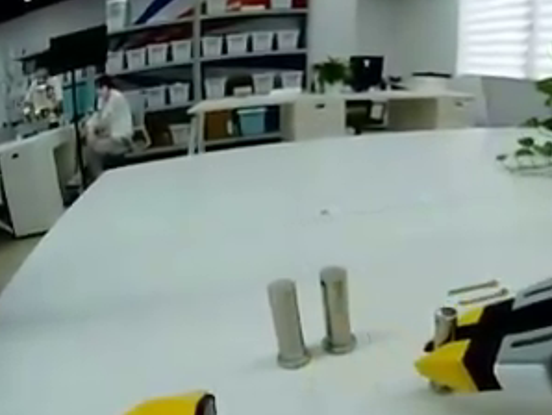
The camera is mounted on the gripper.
distance from the surface at (204, 91) to the surface at (128, 395)? Reply in plain English. -> approx 4.9 m
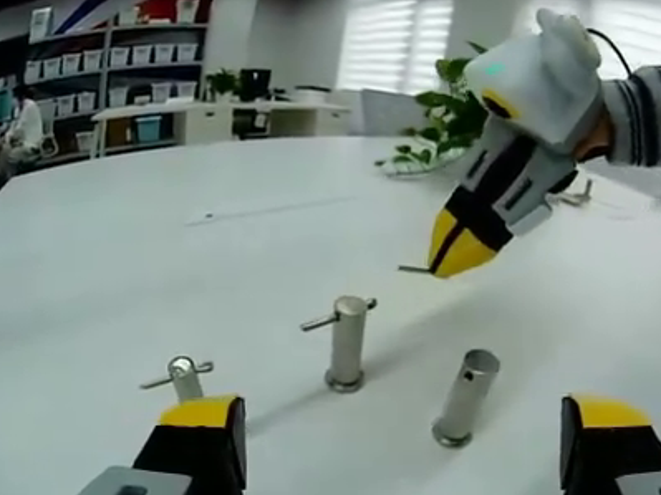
distance from the surface at (128, 90) to the surface at (489, 285)? Reply in plain English. -> approx 5.0 m
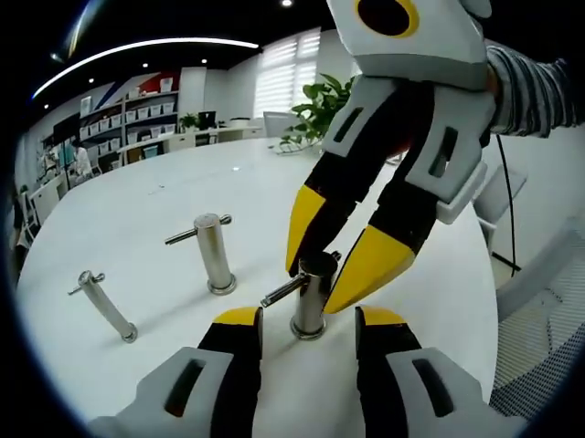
distance from the surface at (151, 172) to the surface at (325, 201)? Reply in plain English. -> approx 0.6 m
